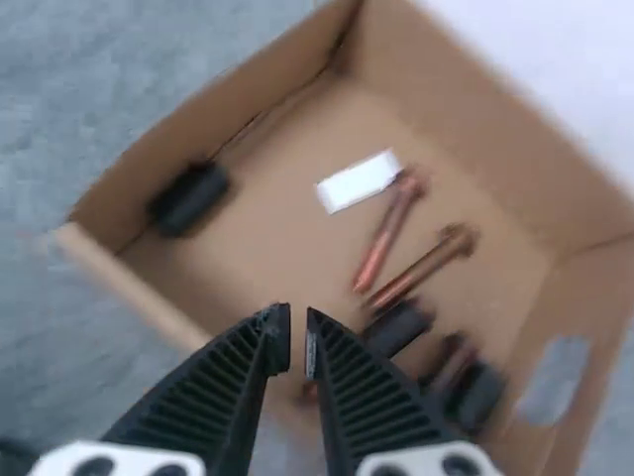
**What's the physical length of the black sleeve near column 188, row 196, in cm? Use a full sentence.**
The physical length of the black sleeve near column 188, row 196 comes to roughly 3.9 cm.

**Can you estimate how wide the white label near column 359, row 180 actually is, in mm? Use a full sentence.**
To grasp the white label near column 359, row 180, the gripper must open about 20 mm.

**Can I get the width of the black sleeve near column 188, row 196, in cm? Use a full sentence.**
The real-world width of the black sleeve near column 188, row 196 is close to 2.0 cm.

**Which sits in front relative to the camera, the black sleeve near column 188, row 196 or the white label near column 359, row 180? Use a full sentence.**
Of the black sleeve near column 188, row 196 and the white label near column 359, row 180, the one in front from the camera's view is the black sleeve.

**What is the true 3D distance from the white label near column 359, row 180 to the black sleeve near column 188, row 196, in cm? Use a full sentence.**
The distance of the white label near column 359, row 180 from the black sleeve near column 188, row 196 is about 9.3 cm.

